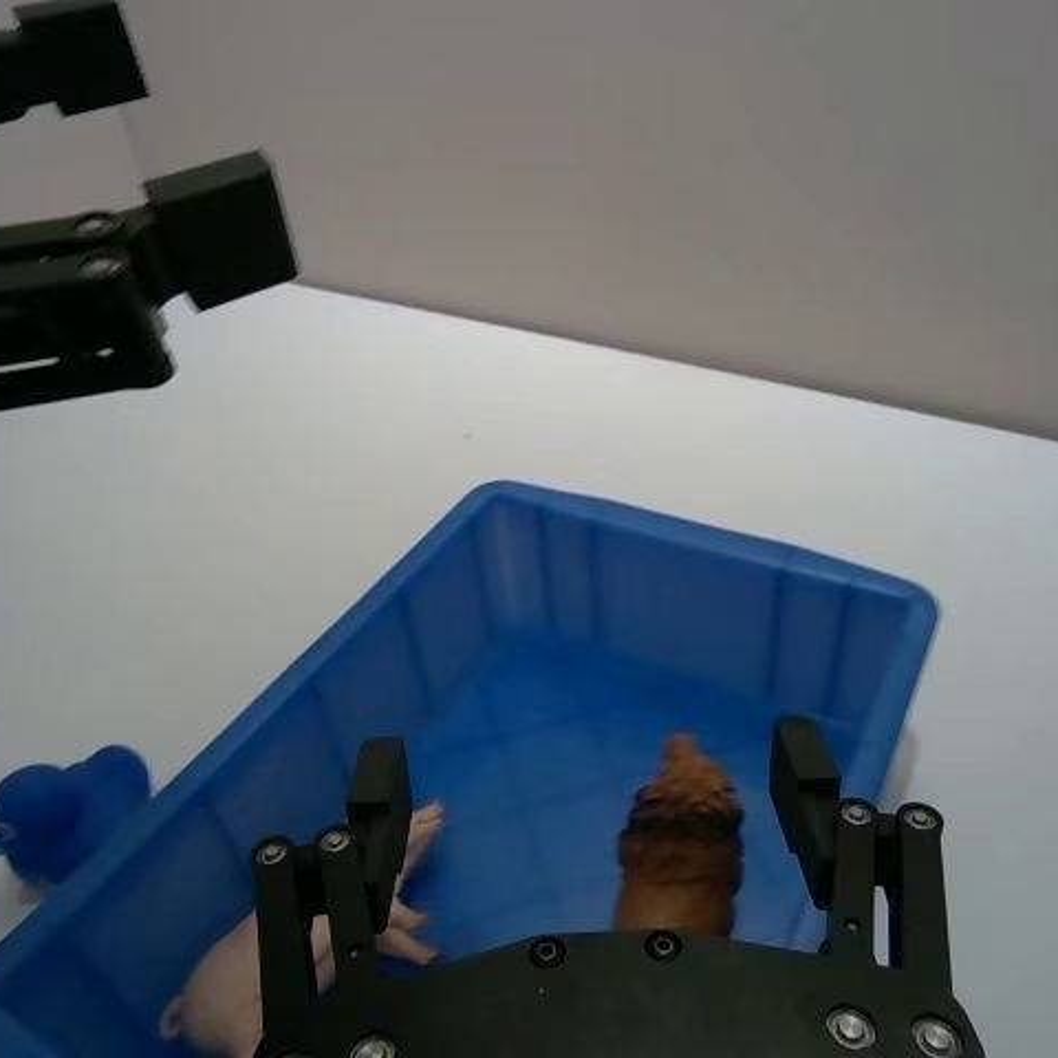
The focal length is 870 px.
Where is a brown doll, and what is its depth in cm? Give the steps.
Location: (682, 827)
Edge pixels: (623, 829), (742, 837)
Size in pixels = √((742 − 623)² + (837 − 829)²) = 119 px
Physical size ≈ 3.1 cm
Distance from the camera = focal length × physical size ÷ size in pixels = 870 × 3.1 ÷ 119 = 22.7 cm
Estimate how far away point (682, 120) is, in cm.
47.7
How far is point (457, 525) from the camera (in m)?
0.326
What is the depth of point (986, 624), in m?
0.361
